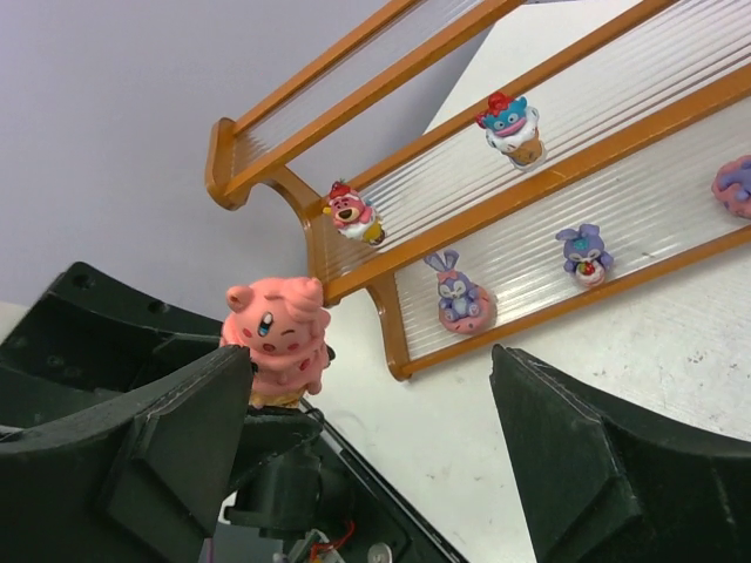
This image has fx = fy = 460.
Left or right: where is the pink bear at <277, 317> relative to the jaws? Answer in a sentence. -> Compared with the jaws, the pink bear at <277, 317> is off to the left.
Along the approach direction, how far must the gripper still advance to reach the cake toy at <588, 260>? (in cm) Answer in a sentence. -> The forward distance from the fingertips along the gripper's pointing direction to the cake toy at <588, 260> is 22.7 cm.
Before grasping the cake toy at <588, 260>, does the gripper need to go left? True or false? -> False.
